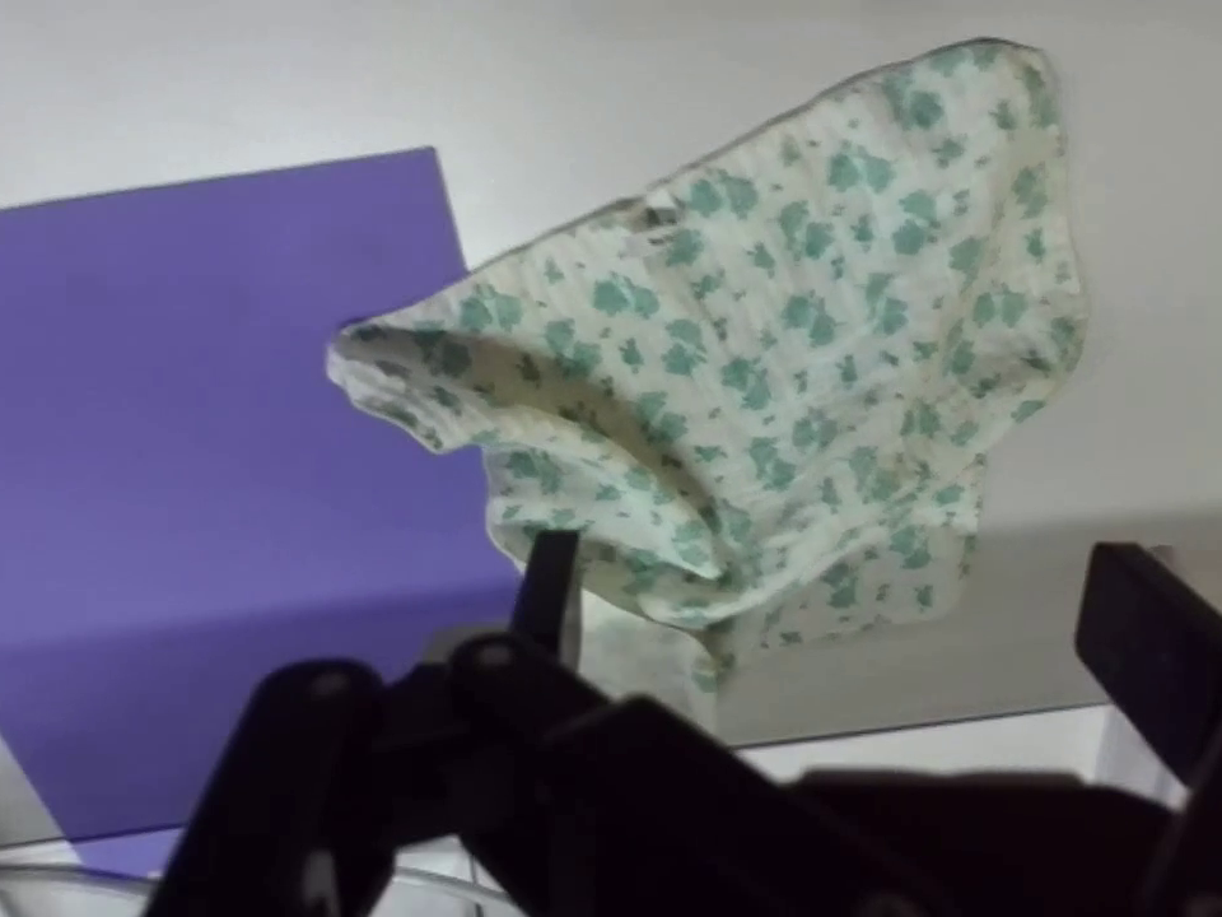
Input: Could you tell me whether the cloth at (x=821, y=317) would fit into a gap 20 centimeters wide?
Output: Nope
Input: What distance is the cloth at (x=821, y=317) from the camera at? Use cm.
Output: That's 39.3 centimeters.
